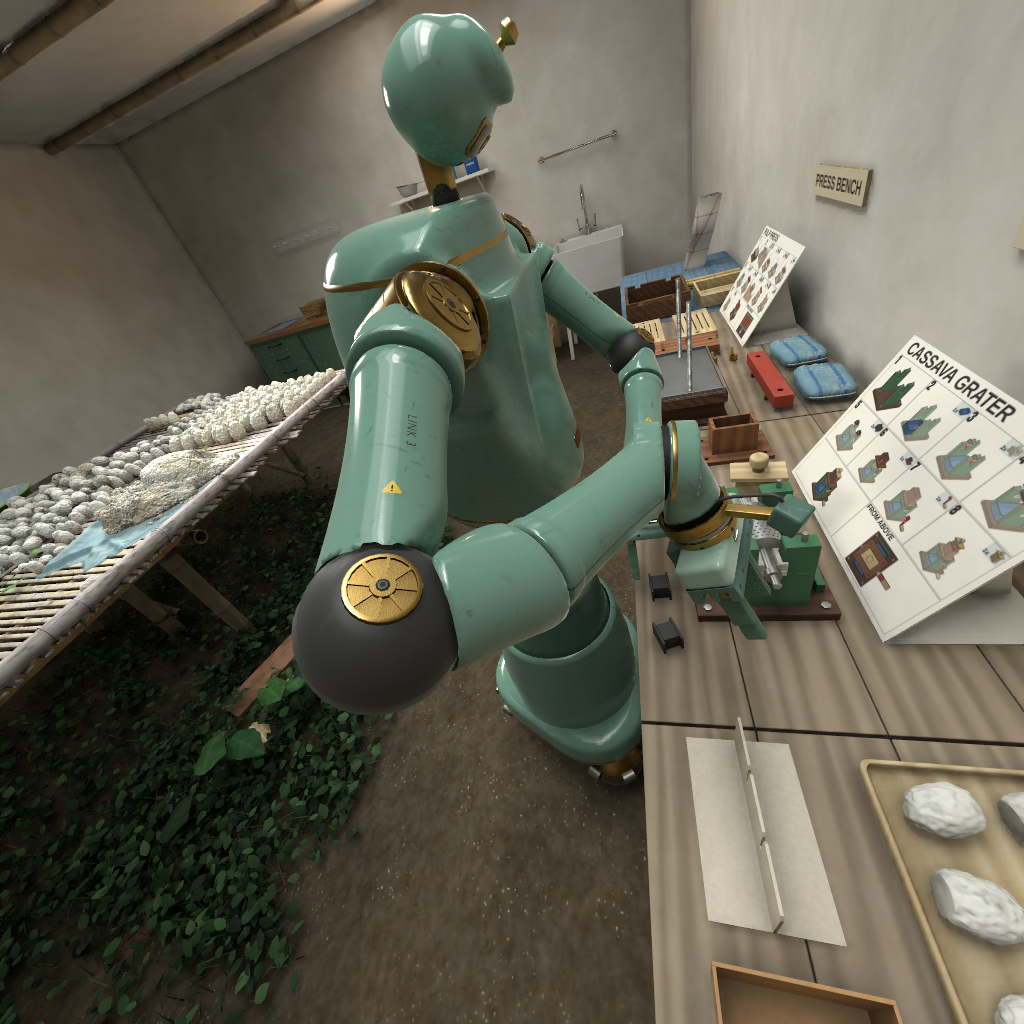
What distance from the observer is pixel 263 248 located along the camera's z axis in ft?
13.81

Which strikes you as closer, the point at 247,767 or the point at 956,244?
the point at 956,244

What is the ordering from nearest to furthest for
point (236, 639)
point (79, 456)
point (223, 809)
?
point (223, 809)
point (236, 639)
point (79, 456)

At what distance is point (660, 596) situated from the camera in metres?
0.76

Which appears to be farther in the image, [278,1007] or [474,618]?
[278,1007]

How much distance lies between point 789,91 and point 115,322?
4.99m

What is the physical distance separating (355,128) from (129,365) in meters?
2.84

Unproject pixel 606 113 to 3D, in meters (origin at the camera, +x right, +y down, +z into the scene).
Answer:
(0.704, -2.968, 3.144)

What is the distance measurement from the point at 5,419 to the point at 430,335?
446.6 cm

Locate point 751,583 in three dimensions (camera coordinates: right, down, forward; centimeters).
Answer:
(27.2, 8.1, 47.9)

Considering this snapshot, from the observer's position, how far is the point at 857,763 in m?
0.51

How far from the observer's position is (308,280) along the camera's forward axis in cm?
433.6

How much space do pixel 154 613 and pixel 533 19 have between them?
14.646 feet

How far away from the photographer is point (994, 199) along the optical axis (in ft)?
2.16

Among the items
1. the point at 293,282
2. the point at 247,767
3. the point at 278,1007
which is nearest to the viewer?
the point at 278,1007

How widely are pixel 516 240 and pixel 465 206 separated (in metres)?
0.24

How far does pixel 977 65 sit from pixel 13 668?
2.38m

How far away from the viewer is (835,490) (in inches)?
30.41

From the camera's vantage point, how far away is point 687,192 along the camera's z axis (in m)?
3.35

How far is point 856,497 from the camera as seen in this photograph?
2.368 ft

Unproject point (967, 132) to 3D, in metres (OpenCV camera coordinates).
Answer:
(0.751, -0.625, 0.695)

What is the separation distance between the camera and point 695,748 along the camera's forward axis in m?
0.56

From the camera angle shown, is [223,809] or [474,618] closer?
[474,618]
